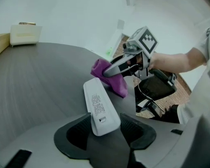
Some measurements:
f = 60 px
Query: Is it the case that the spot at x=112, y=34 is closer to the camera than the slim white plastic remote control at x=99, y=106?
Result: No
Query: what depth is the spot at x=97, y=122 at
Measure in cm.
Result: 8.8 cm, roughly.
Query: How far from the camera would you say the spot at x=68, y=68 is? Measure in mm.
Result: Approximately 211 mm.
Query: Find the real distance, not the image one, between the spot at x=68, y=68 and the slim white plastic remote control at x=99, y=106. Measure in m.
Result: Estimated: 0.197 m.
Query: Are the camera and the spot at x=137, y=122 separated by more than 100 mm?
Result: No
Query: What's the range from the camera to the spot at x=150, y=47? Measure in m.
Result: It's 0.130 m away.
